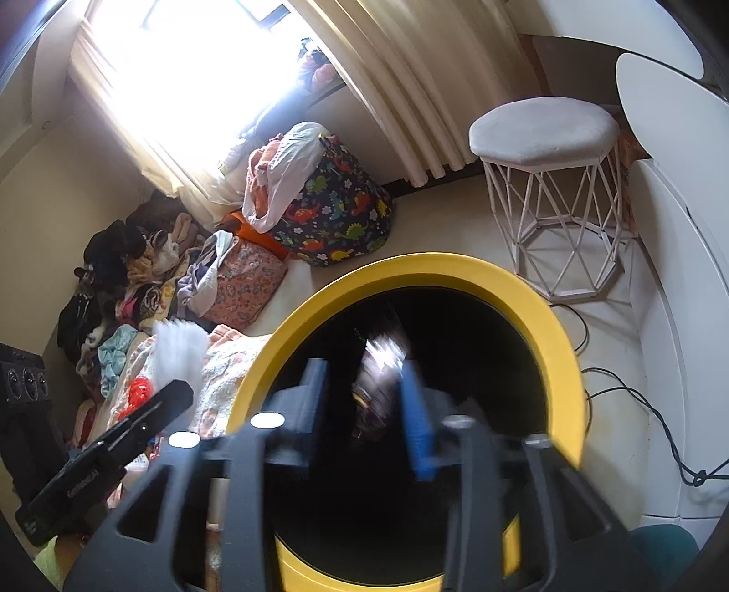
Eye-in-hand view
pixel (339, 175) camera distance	101.9 cm
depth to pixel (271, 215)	101.4 cm
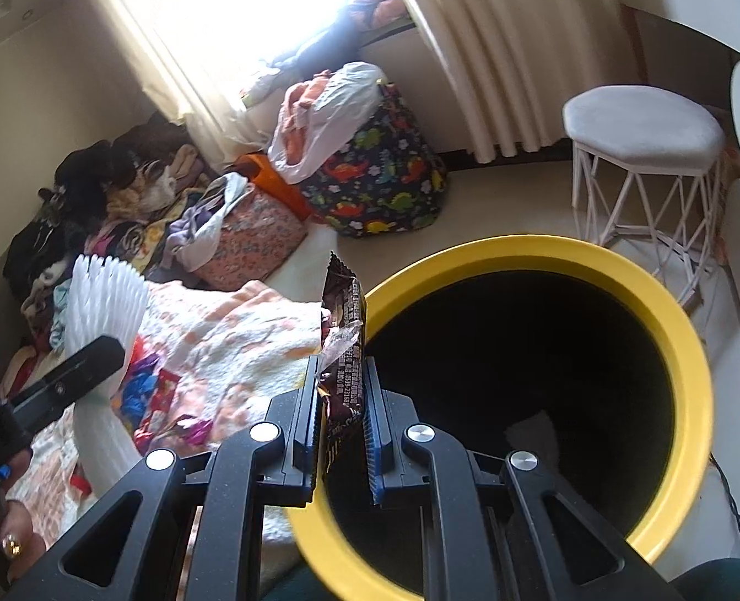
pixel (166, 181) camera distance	145.3 cm
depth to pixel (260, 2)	112.3 cm
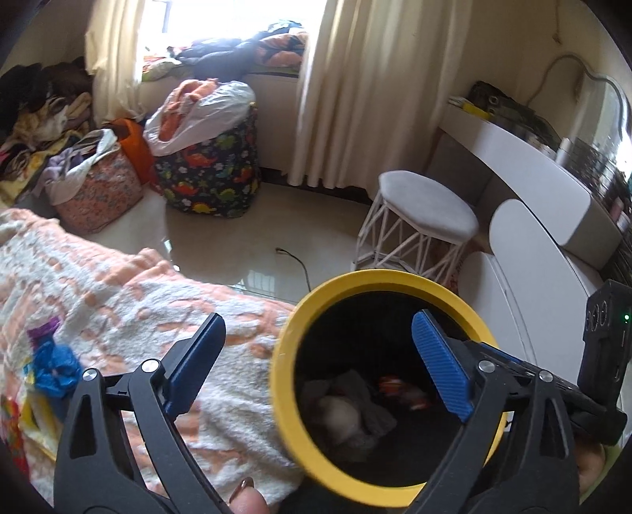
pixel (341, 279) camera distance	27.5 cm
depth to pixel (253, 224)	111.9 cm
